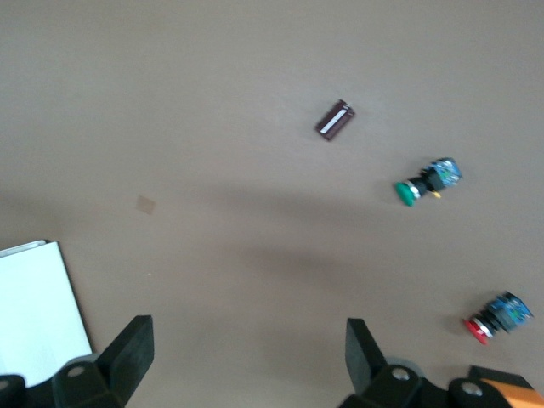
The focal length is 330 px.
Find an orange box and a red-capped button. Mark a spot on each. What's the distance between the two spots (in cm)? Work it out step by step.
Orange box: at (510, 392), depth ~ 45.2 cm
Red-capped button: at (497, 314), depth ~ 45.4 cm
Gap across the image ~ 10.7 cm
Depth gap = 45.4 - 45.2 = 0.2 cm
Distance = sqrt(gap across the image**2 + depth gap**2) = sqrt(10.7**2 + 0.2**2) = 10.7 cm
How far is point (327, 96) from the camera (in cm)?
46.2
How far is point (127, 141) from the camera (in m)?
0.51
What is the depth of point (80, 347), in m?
0.55
